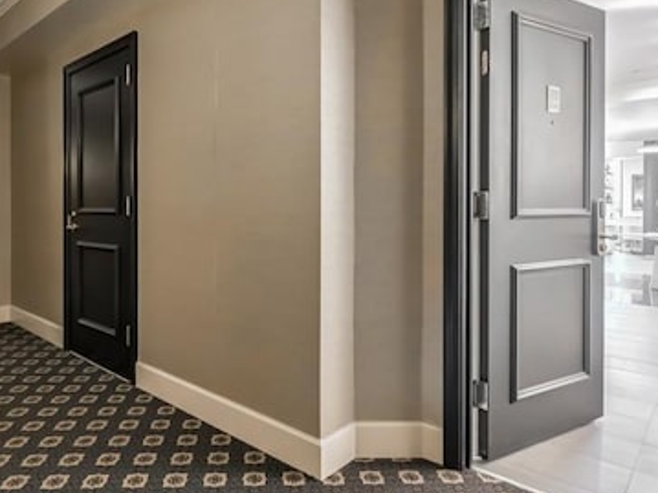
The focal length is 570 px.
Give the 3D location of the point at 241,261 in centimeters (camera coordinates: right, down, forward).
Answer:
(-44, 7, 279)

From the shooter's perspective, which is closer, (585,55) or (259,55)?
(259,55)

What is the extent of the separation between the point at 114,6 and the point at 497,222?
2.68 metres

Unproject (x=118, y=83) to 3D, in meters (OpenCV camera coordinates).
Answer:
(-1.40, -1.08, 3.61)

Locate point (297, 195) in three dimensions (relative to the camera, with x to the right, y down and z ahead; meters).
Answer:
(-0.15, -0.23, 2.51)

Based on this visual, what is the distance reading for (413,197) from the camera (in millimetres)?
2633

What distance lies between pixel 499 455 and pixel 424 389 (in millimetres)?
453

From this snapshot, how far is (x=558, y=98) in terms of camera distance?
2.95 m

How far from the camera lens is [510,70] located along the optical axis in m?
2.68

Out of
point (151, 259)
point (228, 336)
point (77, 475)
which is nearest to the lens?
point (77, 475)

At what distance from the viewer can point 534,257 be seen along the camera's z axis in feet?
9.40

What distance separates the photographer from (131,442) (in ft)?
8.92

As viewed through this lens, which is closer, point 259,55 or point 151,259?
point 259,55

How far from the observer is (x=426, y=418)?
2697 mm

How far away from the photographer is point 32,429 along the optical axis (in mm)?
2803

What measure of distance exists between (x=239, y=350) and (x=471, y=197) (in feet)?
4.30

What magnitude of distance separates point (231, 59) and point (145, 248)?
133 centimetres

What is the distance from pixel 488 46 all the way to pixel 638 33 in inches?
128

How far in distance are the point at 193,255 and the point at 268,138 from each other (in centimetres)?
86

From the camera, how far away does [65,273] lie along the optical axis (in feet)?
14.3

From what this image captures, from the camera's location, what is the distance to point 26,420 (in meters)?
2.92

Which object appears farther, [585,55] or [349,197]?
[585,55]

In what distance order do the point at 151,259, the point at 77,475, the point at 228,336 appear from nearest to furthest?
the point at 77,475, the point at 228,336, the point at 151,259
